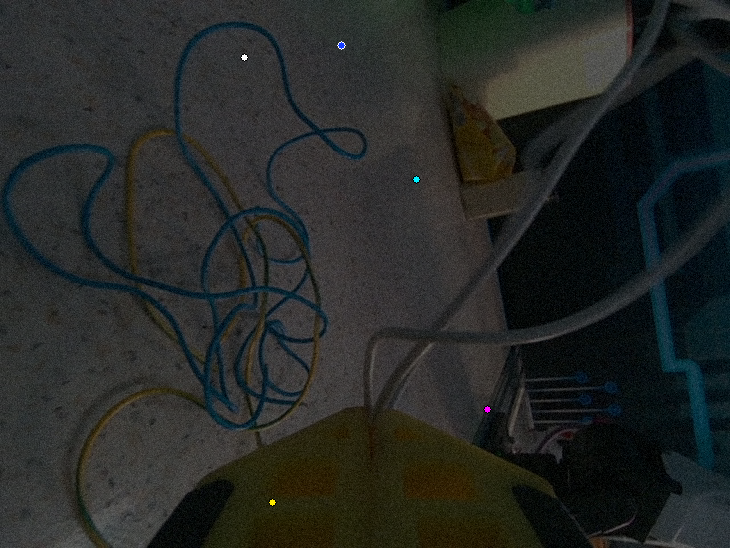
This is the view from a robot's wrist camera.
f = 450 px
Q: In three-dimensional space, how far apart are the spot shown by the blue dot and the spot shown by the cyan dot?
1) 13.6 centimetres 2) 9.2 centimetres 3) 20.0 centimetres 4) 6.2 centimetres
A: 1
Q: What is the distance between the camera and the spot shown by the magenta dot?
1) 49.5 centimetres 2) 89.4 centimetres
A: 1
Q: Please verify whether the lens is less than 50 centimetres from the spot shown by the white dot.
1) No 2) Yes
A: 2
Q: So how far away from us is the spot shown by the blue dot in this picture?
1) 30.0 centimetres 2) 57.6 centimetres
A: 1
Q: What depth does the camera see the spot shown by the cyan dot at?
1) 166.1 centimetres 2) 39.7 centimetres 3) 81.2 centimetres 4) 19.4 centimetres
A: 2
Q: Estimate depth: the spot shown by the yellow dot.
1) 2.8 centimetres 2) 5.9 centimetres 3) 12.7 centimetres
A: 2
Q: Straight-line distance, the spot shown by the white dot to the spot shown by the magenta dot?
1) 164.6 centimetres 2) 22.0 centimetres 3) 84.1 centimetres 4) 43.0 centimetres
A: 4
